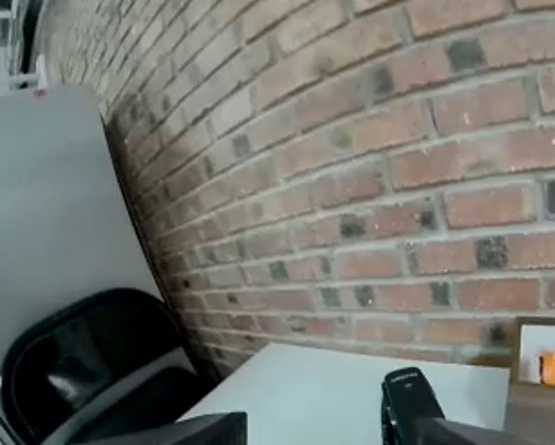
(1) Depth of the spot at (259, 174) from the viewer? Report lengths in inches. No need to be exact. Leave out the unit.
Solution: 20
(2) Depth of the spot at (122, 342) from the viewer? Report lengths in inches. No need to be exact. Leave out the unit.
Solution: 22
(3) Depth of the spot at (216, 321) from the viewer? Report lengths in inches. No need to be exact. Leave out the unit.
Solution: 29
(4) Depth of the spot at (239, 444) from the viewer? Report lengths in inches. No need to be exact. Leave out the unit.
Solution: 3
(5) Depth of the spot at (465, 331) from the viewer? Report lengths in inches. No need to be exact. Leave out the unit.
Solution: 12
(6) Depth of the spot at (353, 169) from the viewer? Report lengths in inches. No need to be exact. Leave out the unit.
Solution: 15
